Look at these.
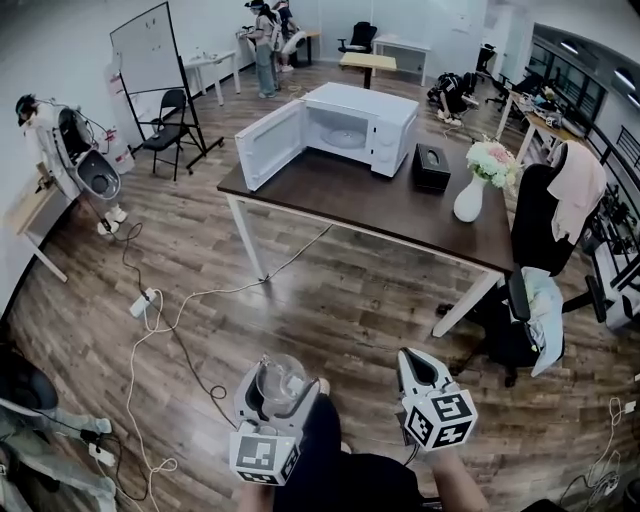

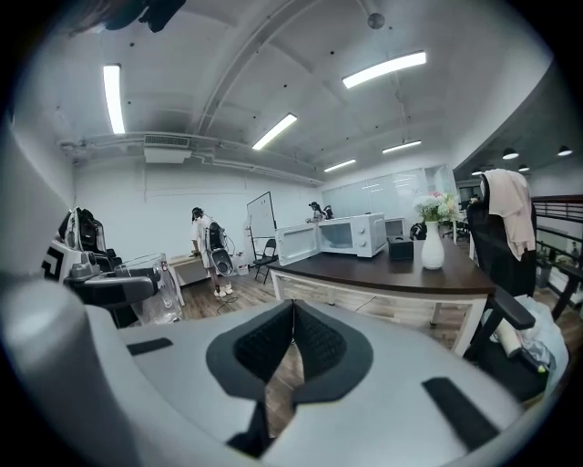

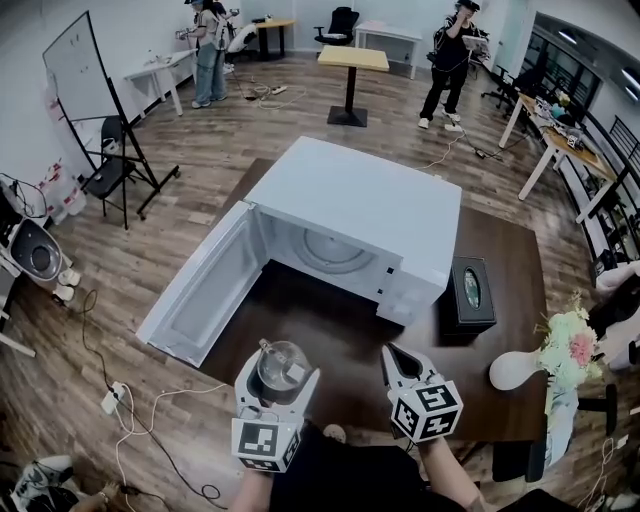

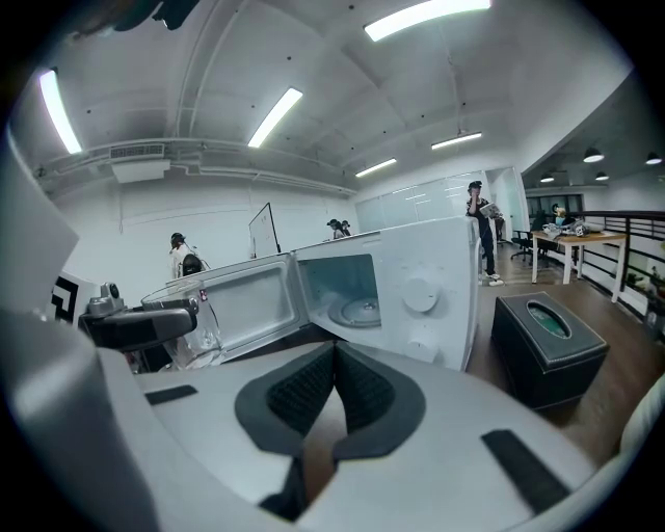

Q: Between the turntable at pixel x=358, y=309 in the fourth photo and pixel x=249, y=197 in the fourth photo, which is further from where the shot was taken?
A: Pixel x=249, y=197 in the fourth photo.
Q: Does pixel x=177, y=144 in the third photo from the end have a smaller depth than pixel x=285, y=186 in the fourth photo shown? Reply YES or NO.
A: YES.
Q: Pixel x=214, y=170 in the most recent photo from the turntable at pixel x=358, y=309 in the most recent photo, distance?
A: 3.59 m.
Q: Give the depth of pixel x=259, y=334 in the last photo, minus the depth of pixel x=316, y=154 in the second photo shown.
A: -5.00 m.
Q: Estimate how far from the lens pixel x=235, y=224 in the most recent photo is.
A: 3.00 m.
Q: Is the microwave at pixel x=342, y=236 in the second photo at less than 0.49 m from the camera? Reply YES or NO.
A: NO.
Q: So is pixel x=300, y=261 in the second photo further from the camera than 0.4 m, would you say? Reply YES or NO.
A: YES.
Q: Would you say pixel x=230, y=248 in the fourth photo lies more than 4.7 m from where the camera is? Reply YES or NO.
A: NO.
